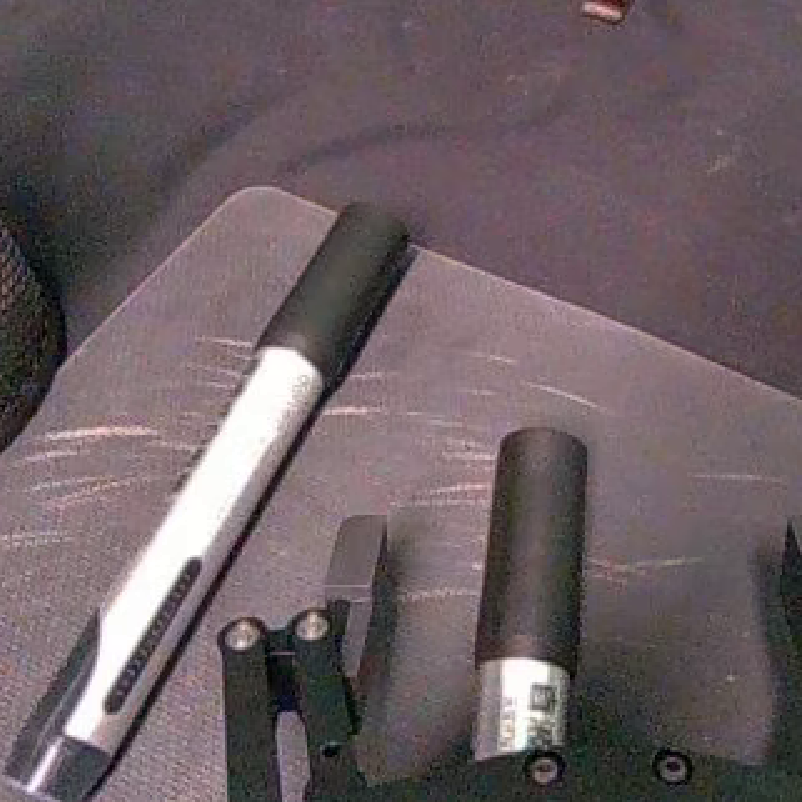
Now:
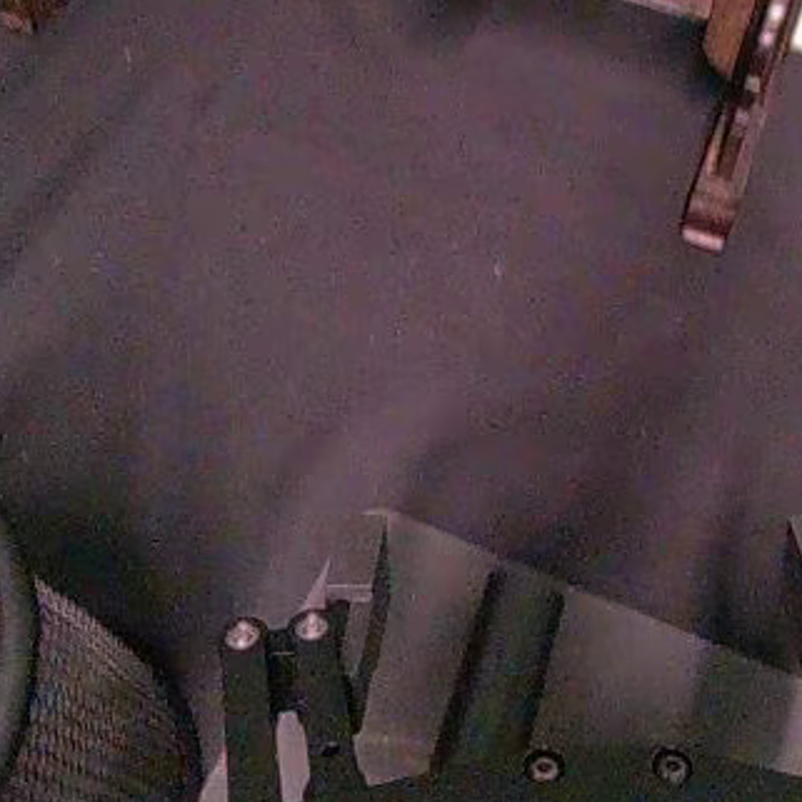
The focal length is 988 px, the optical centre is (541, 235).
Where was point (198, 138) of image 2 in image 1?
out of view
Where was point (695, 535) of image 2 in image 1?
[557, 218]
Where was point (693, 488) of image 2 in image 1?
[561, 185]
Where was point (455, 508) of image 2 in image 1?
[340, 187]
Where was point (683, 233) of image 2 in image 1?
[584, 6]
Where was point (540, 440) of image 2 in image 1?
[426, 145]
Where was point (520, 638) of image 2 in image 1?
[370, 248]
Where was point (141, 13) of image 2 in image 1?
out of view
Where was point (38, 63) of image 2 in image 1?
out of view
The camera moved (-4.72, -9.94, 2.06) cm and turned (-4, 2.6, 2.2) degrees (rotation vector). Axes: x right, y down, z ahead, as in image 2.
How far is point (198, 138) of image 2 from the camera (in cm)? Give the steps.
In image 1: out of view, so can't triangulate
Depth ≈ 32.1 cm
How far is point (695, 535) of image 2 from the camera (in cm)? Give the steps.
In image 1: (557, 218)
Lens distortion: small
Without the rotation = (557, 218) rotated by (4, -2.6, -2.2) degrees = (510, 149)
Disparity in y = 149 - 535 = -386 px
Pixels from centre = 149 - 235 = -86 px
Depth = (focal length * move down - pixels from centre * move ahead) / disparity = (988 * (-9.94) - (-86) * 2.06) / (-386) = (-9820.72 - (-177.16)) / (-386) = -9643.56 / (-386) = 25.0 cm
